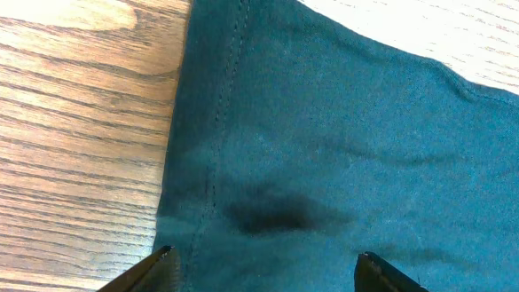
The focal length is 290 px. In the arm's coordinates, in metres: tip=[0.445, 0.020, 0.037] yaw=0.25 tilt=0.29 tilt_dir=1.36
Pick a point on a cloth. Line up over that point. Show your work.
Cloth: pixel (346, 153)
Going straight down, the gripper lands at: (256, 213)
Offset right in the image ≈ 0.042 m
Offset up in the image ≈ 0.027 m
Image right, in the arm's axes = (cos(yaw), sin(yaw)) = (cos(0.25), sin(0.25)) = (0.969, 0.247)
Image up, in the arm's axes = (-sin(yaw), cos(yaw)) = (-0.247, 0.969)
Move = offset right · image right + offset up · image up = 0.042 · (0.969, 0.247) + 0.027 · (-0.247, 0.969) = (0.034, 0.037) m
Goal = tip + move = (0.445, 0.020) + (0.034, 0.037) = (0.479, 0.057) m
Distance to move = √(0.034² + 0.037²) = 0.050 m
Lined up before moving (within 0.02 m)? 0.050 ≥ 0.02, so no
